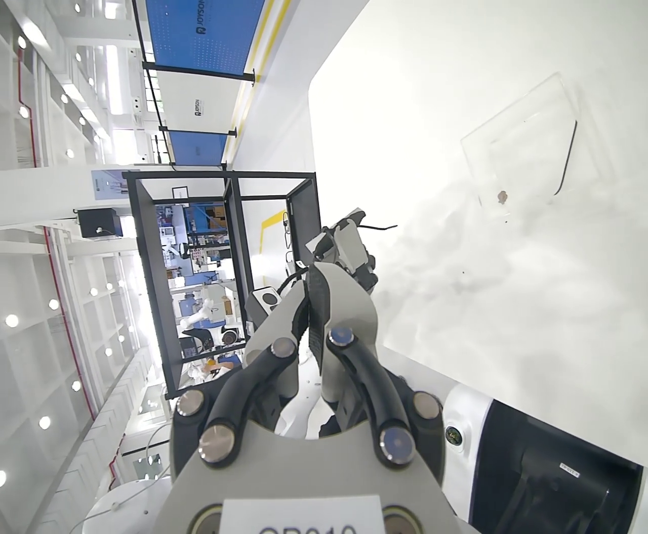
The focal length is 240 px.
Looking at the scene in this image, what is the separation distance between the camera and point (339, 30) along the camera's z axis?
51.47 inches

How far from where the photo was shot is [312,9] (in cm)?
151.0

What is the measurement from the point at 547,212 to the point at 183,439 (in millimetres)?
313

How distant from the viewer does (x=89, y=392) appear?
3660 mm

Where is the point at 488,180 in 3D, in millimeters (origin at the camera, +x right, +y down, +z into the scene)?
(192, -94, 260)

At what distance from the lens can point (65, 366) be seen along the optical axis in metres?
3.454

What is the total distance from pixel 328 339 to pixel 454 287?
11.66 inches

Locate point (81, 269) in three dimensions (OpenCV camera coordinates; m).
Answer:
(-4.039, 0.078, 3.988)

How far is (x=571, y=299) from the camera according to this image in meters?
0.208

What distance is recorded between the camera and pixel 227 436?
58mm

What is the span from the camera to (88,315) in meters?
4.078

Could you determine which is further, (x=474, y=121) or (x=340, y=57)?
(x=340, y=57)

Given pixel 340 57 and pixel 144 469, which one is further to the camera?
pixel 144 469

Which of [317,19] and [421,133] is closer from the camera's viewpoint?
[421,133]

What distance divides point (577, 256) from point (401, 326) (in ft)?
0.870

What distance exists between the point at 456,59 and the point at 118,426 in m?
5.571

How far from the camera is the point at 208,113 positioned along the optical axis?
3069mm
